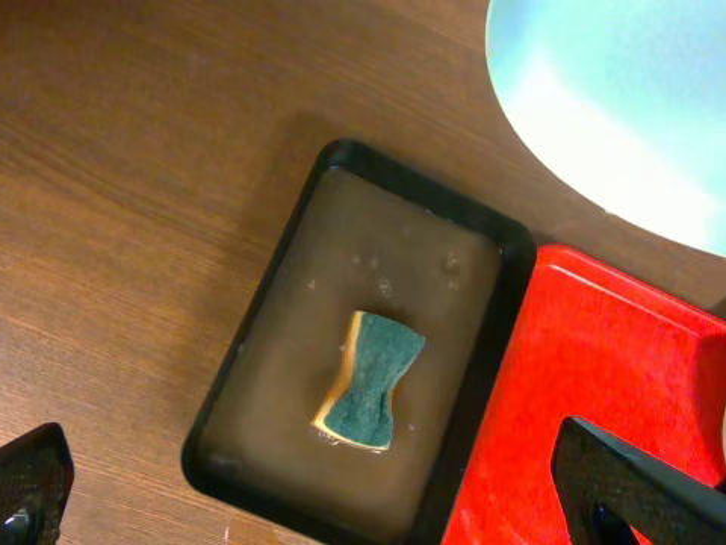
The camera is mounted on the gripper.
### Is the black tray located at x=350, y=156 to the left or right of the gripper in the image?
right

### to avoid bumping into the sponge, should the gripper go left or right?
left

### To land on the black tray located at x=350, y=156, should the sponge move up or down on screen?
up

